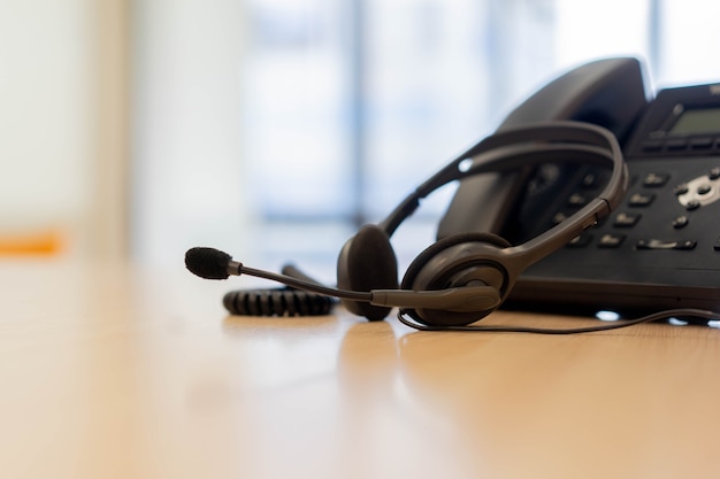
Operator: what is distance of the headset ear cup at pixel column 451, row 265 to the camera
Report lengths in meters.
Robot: That's 0.634 meters.
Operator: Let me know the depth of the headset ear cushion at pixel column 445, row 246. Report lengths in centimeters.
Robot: Around 65.2 centimeters.
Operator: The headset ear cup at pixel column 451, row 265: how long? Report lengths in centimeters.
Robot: Around 6.5 centimeters long.
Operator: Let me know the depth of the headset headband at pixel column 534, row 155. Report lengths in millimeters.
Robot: I'd say 801 millimeters.
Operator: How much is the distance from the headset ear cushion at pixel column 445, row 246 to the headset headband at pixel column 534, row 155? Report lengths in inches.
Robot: Straight line: 6.8 inches.
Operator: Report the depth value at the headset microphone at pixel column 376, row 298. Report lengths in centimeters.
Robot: Around 62.1 centimeters.
